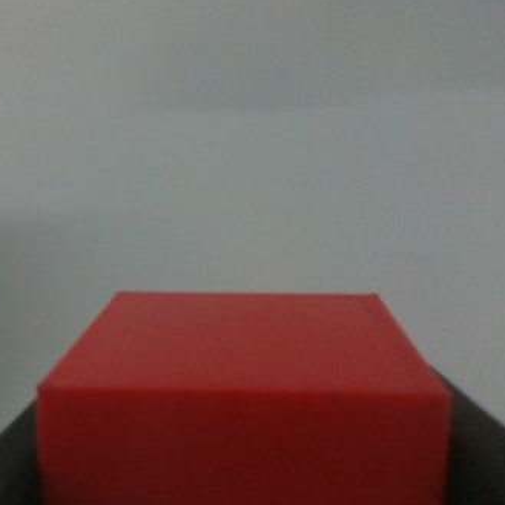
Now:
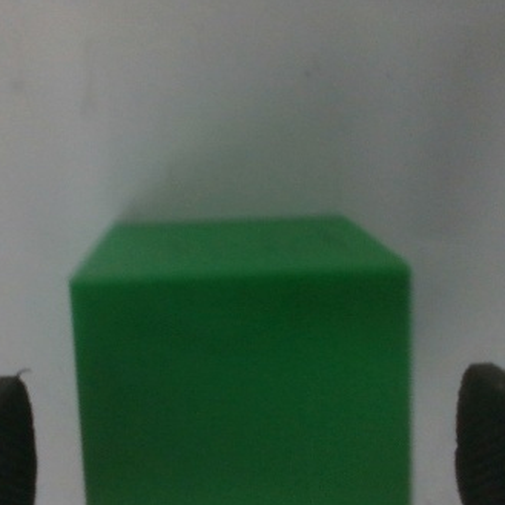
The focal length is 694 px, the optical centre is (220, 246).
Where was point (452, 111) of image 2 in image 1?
[44, 272]
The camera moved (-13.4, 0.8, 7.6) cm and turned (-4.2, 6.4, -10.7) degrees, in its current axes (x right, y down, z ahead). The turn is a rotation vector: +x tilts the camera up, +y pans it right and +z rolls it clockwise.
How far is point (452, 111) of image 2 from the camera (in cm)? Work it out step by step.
Match in image 1: (44, 272)
Lens distortion: small
Corrected for the turn = (44, 272) rotated by (4.2, -6.4, 10.7) degrees = (-38, 180)
Shift in x = -38 − 452 = -490 px
Pixels from centre = -38 − 220 = -258 px
Depth = (focal length × move right − pixels from centre × move ahead) / shift = (694 × (-13.4) − (-258) × 7.6) / (-490) = (-9299.6 − (-1960.8)) / (-490) = -7338.8 / (-490) = 15.0 cm
